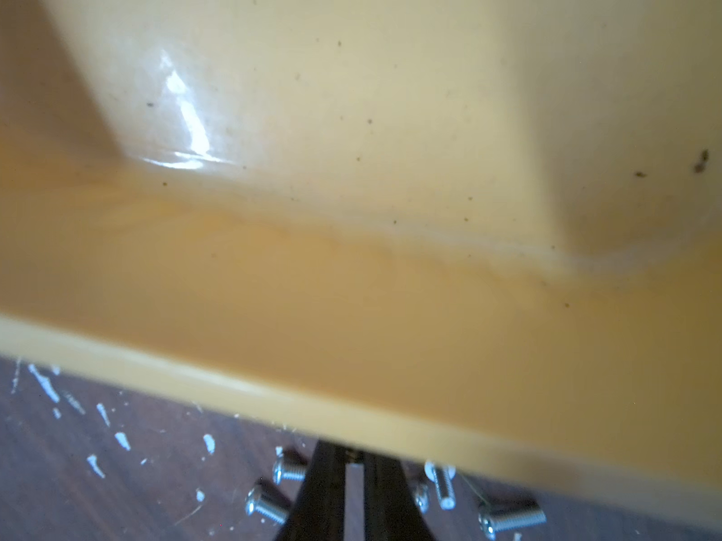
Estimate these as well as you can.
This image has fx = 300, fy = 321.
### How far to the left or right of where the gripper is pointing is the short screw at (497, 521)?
Right 0.06 metres

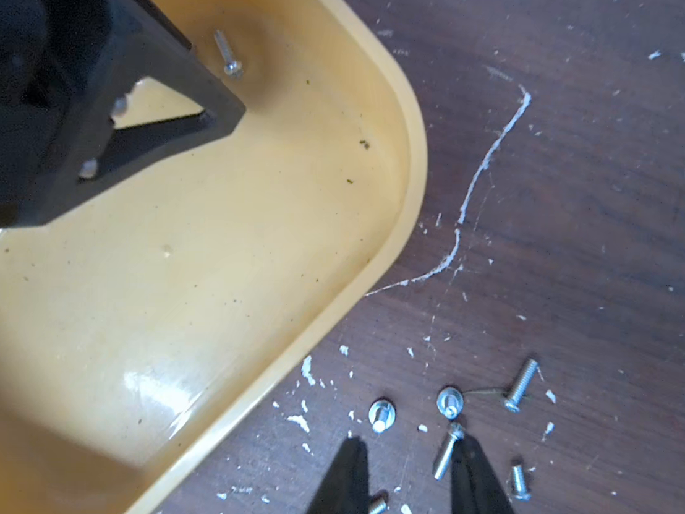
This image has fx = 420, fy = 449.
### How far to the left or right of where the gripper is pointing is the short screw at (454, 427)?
Right 0.02 metres

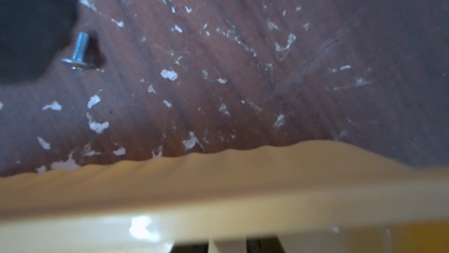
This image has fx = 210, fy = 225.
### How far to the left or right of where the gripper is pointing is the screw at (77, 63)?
Left 0.06 metres

